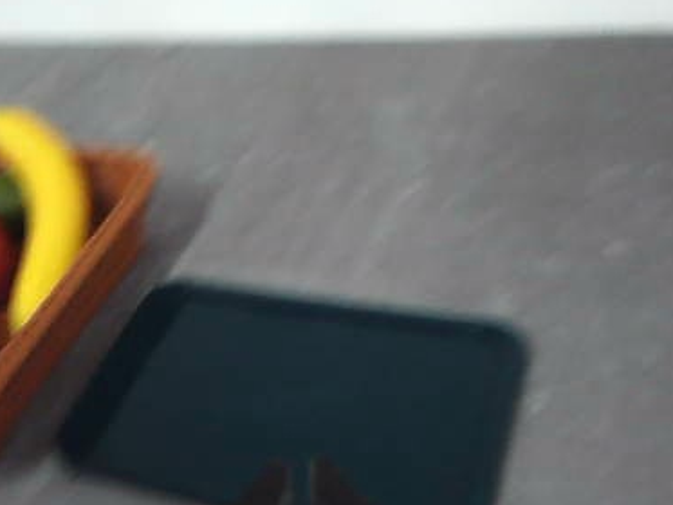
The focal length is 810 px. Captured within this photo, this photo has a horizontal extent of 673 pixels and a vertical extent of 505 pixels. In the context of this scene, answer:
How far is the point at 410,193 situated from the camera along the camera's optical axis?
0.62m

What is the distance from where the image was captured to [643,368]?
466 millimetres

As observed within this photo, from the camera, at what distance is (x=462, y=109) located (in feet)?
2.24

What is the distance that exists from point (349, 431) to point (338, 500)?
14.47 inches

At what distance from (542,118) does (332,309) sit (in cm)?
24.7

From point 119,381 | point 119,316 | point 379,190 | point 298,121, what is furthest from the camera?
point 298,121

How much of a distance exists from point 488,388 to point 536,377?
0.096 ft

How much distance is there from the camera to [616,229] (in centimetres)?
55.0

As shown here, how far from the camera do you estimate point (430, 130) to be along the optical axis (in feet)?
2.20

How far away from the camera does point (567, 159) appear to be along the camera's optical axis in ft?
2.00

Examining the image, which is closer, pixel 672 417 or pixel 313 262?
pixel 672 417

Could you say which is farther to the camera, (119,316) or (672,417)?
(119,316)

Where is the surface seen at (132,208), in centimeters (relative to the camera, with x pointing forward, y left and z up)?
(56.6, 14.3, 3.1)

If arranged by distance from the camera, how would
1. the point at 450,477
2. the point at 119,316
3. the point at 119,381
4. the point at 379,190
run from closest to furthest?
the point at 450,477 → the point at 119,381 → the point at 119,316 → the point at 379,190

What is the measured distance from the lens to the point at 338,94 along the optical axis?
0.73 m

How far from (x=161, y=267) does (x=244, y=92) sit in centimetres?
23.4

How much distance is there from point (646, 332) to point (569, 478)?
0.11m

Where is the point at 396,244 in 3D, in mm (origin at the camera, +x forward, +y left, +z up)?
(578, -42, 6)

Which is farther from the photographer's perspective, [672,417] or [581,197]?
[581,197]

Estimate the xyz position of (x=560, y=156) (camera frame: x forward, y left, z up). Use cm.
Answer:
(61.6, -16.5, 7.1)

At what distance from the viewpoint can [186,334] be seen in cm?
54.6

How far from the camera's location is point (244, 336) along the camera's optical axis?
53.4 cm

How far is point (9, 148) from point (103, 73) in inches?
10.60
